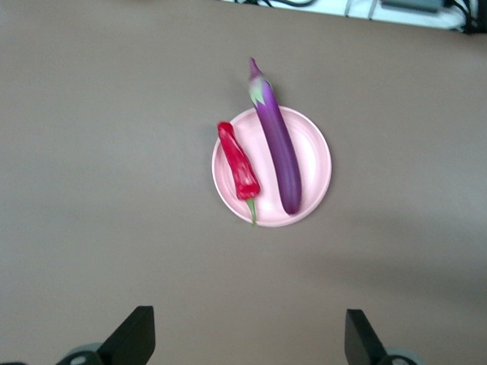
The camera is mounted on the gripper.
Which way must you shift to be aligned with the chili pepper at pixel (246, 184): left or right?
Left
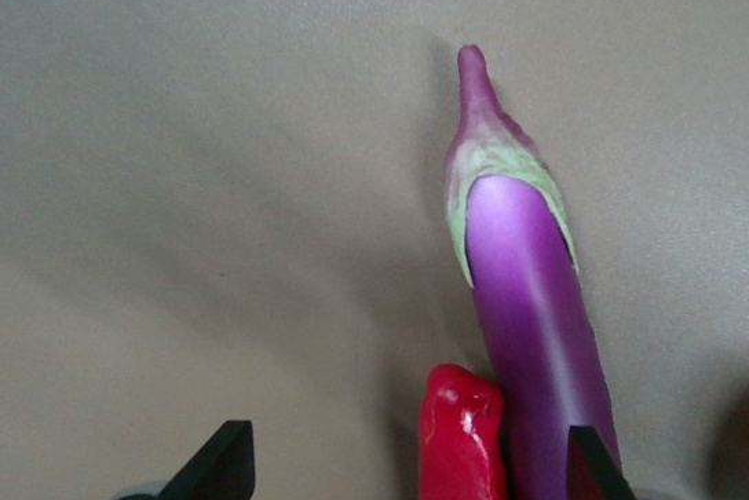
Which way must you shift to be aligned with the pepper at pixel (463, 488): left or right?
Right
